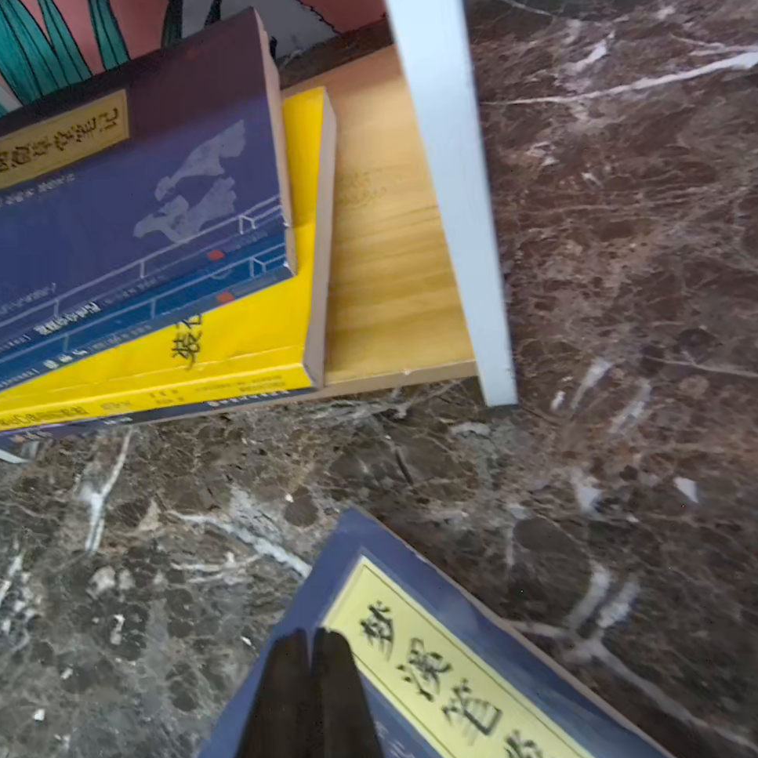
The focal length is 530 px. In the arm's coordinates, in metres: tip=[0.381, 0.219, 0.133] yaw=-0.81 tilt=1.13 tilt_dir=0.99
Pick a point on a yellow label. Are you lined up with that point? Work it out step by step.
Yellow label: at (462, 695)
Going straight down, the gripper lands at: (436, 703)
Error right in the picture: about 0.008 m
Error up in the picture: about 0.002 m
Picture right, in the arm's axes = (cos(yaw), sin(yaw)) = (cos(-0.81), sin(-0.81)) = (0.689, -0.724)
Picture up, in the arm's axes = (-sin(yaw), cos(yaw)) = (0.724, 0.689)
Move = error right * picture right + error up * picture up = 0.008 * (0.689, -0.724) + 0.002 * (0.724, 0.689) = (0.007, -0.004) m
New position = tip + move = (0.381, 0.219) + (0.007, -0.004) = (0.388, 0.215) m
Length of the move = sqrt(0.007^2 + (-0.004)^2) = 0.008 m
Lined up (within 0.02 m)? 0.008 < 0.02, so yes
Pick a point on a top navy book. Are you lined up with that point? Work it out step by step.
Top navy book: at (128, 215)
Going straight down, the gripper lands at: (436, 703)
Error right in the picture: about -0.094 m
Error up in the picture: about 0.177 m
Picture right, in the arm's axes = (cos(yaw), sin(yaw)) = (cos(-0.81), sin(-0.81)) = (0.689, -0.724)
Picture up, in the arm's axes = (-sin(yaw), cos(yaw)) = (0.724, 0.689)
Move = error right * picture right + error up * picture up = -0.094 * (0.689, -0.724) + 0.177 * (0.724, 0.689) = (0.063, 0.190) m
New position = tip + move = (0.381, 0.219) + (0.063, 0.190) = (0.444, 0.409) m
Length of the move = sqrt(0.063^2 + 0.190^2) = 0.200 m
Lined up (within 0.02 m)? 0.200 >= 0.02, so no
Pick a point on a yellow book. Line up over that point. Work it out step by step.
Yellow book: at (250, 329)
Going straight down, the gripper lands at: (436, 703)
Error right in the picture: about -0.042 m
Error up in the picture: about 0.116 m
Picture right, in the arm's axes = (cos(yaw), sin(yaw)) = (cos(-0.81), sin(-0.81)) = (0.689, -0.724)
Picture up, in the arm's axes = (-sin(yaw), cos(yaw)) = (0.724, 0.689)
Move = error right * picture right + error up * picture up = -0.042 * (0.689, -0.724) + 0.116 * (0.724, 0.689) = (0.055, 0.110) m
New position = tip + move = (0.381, 0.219) + (0.055, 0.110) = (0.436, 0.329) m
Length of the move = sqrt(0.055^2 + 0.110^2) = 0.123 m
Lined up before moving (within 0.02 m)? 0.123 >= 0.02, so no
